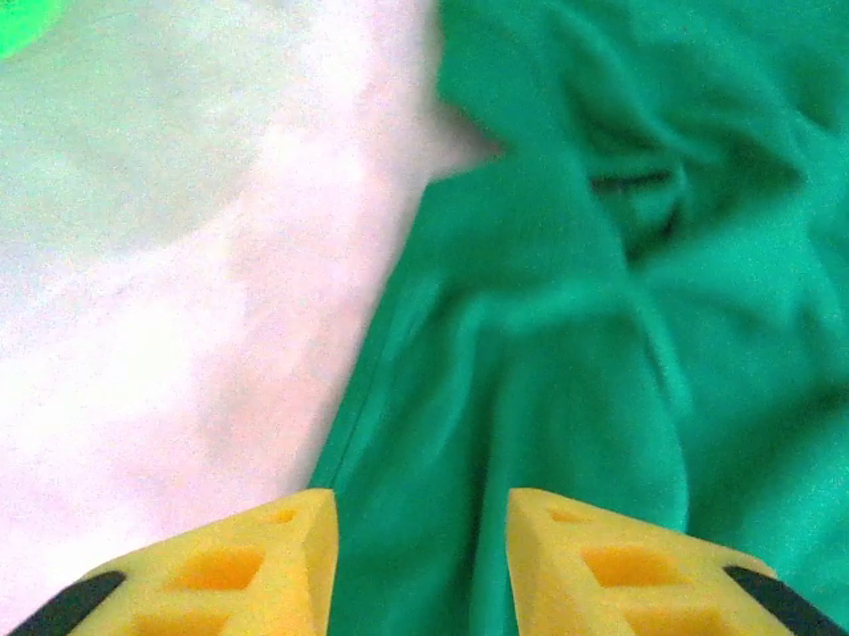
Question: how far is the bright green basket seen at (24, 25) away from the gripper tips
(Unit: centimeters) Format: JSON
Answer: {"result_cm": 12.7}

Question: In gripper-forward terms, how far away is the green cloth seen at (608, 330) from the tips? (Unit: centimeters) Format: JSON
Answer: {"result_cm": 5.4}

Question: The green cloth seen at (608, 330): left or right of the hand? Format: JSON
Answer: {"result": "right"}

